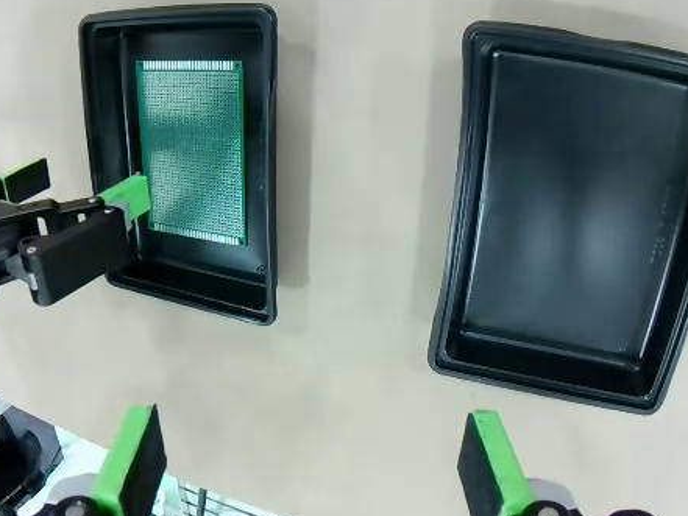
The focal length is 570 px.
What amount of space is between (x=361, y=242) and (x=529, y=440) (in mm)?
174

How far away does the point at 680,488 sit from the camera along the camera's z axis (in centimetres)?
32.0

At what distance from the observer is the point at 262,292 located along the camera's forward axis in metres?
0.357

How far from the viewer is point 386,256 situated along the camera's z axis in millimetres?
331

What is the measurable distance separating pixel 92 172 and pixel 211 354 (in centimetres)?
16.2

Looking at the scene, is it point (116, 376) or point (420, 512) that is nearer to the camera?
point (420, 512)

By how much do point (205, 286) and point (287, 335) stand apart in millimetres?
66

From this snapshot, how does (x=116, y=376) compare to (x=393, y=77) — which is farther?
(x=116, y=376)

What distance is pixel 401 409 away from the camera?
37.1cm

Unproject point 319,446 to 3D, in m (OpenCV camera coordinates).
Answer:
(-0.018, 0.144, 0.409)

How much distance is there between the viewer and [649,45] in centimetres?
23.7

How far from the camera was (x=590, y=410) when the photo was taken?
32.3 cm

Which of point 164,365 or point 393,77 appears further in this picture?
point 164,365

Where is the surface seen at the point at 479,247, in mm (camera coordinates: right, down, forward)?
(76, -6, 308)

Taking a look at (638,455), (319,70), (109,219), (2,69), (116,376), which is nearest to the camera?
(109,219)

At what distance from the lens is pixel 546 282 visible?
30.3 centimetres

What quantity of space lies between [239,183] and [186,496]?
561mm

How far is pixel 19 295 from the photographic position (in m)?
0.470

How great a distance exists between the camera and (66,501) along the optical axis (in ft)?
0.293

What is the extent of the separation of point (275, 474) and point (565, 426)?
0.785ft

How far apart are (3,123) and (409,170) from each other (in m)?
0.336

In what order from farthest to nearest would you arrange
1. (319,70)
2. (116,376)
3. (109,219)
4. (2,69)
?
1. (116,376)
2. (2,69)
3. (319,70)
4. (109,219)

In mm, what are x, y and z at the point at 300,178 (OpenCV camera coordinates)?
(-26, -47, 330)
